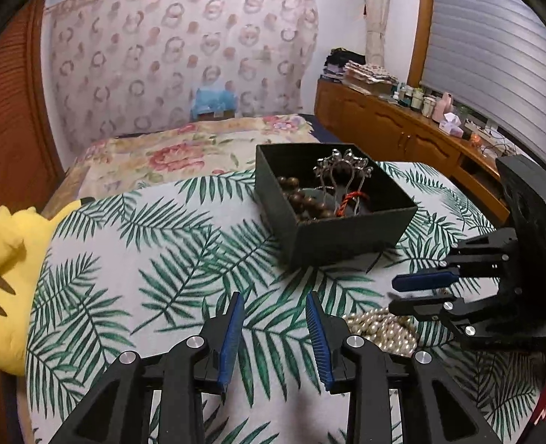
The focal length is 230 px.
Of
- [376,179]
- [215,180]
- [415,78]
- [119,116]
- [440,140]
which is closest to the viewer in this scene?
[376,179]

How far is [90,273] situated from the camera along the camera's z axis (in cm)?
16.8

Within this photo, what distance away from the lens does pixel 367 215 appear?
0.169m

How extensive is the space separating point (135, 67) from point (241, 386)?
6.749ft

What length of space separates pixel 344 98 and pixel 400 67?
2.018ft

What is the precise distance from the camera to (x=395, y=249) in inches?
8.76

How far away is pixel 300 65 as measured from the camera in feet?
5.665

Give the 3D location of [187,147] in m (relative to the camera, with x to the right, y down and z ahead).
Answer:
(-0.407, -0.364, 1.016)

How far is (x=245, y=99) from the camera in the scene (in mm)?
1822

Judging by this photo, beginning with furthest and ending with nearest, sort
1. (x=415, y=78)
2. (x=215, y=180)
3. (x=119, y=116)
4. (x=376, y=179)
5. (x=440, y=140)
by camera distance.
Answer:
(x=119, y=116) > (x=415, y=78) > (x=440, y=140) > (x=215, y=180) > (x=376, y=179)

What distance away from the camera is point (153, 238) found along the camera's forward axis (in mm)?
208

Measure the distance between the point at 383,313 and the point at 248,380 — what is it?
0.117m

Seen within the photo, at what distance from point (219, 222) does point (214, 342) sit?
0.162 m

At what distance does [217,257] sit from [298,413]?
144 mm

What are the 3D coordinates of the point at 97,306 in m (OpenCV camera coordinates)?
(-0.153, 0.069, 0.146)

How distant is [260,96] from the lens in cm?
183.7

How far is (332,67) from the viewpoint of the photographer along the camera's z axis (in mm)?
1718

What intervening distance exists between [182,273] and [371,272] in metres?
0.171

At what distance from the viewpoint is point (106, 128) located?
57.73 inches

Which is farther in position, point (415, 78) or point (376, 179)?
point (415, 78)

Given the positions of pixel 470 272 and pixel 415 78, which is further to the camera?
pixel 415 78

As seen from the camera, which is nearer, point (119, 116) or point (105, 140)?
point (105, 140)

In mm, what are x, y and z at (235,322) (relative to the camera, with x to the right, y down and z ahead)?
(-16, 44, 93)
